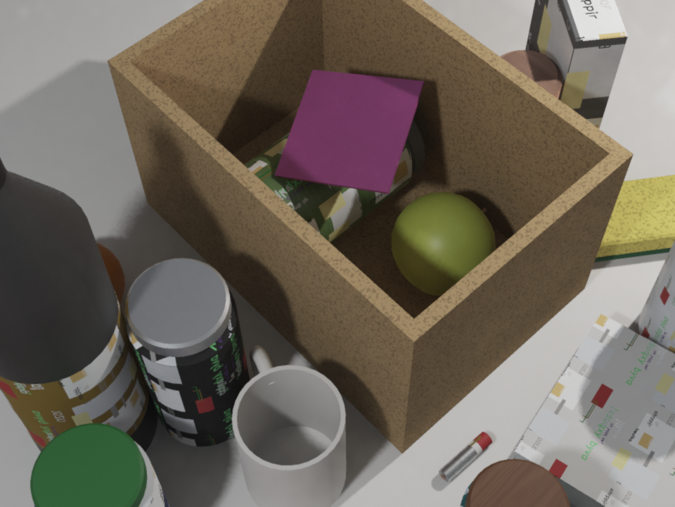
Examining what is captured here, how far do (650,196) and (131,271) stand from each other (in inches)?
16.43

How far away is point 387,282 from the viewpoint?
0.825 m

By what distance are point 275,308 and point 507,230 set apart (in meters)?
0.200

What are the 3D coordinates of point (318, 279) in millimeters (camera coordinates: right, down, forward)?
(-12, 17, 668)

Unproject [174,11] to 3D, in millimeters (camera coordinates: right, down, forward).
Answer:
(-153, -227, 992)

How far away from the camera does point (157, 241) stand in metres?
0.852

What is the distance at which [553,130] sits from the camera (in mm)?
713

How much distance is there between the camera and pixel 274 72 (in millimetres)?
862

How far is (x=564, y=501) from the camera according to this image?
615mm

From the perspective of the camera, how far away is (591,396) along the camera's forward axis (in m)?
0.740

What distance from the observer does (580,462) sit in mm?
714

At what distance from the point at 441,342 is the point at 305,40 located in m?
0.328

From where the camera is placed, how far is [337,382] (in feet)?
2.513

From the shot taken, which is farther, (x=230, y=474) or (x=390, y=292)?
(x=390, y=292)

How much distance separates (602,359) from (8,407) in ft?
1.424

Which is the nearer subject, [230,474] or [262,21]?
[230,474]

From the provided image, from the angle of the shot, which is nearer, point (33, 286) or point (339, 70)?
point (33, 286)
